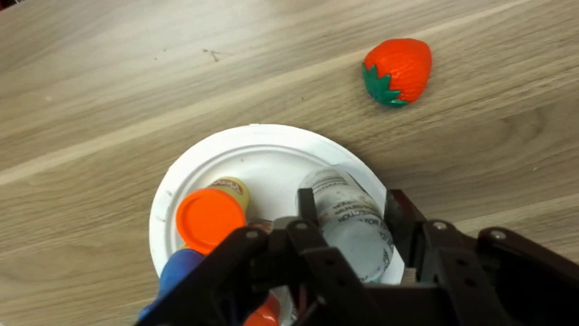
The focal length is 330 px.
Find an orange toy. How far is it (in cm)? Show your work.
Position in the image: (401, 70)
Endpoints: (362, 73), (430, 73)
Apparent size = 430 − 362 = 68 px
Physical size ≈ 4.4 cm
Depth = focal length × physical size / apparent size = 330 × 4.4 / 68 = 21.4 cm
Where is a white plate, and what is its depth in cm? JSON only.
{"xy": [272, 135], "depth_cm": 25.4}
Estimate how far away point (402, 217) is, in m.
0.142
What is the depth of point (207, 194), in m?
0.236
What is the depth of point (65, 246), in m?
0.326
